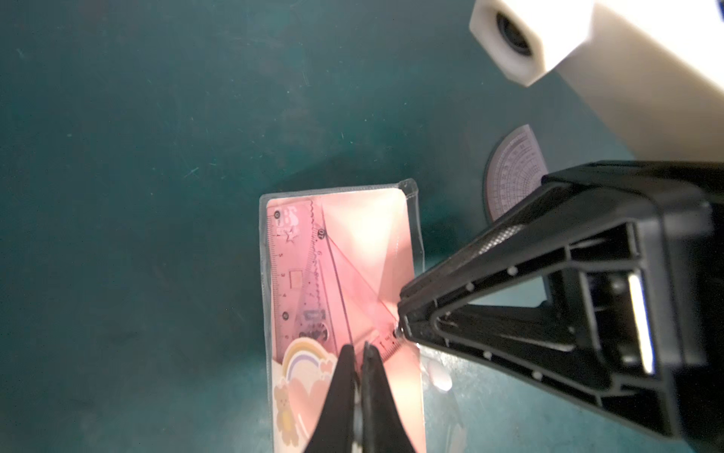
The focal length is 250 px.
What margin of depth does the point at (123,51) have over the point at (322,391)? Tell me briefly. Relative to the point at (322,391), the point at (123,51) is further back by 3.0 centimeters.
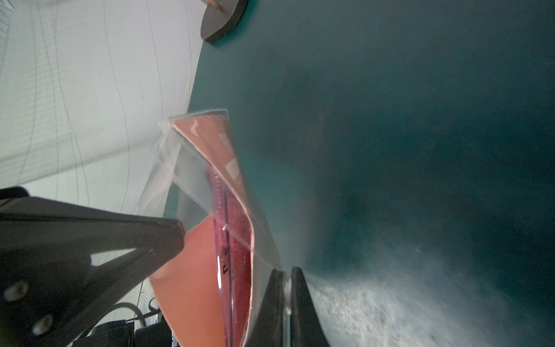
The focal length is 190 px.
What margin of depth does the point at (191,37) have over the point at (427,38)? Tell me briefly. Relative to the point at (427,38), the point at (191,37) is further back by 44.6 centimeters.
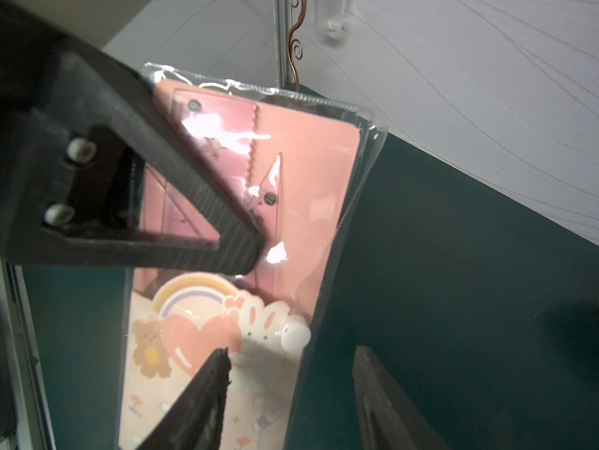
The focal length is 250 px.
What margin of depth does the point at (15,317) have over the point at (245,330)? Tell me briefly. Relative to the point at (245,330), the point at (15,317) is further back by 23.2 centimeters.
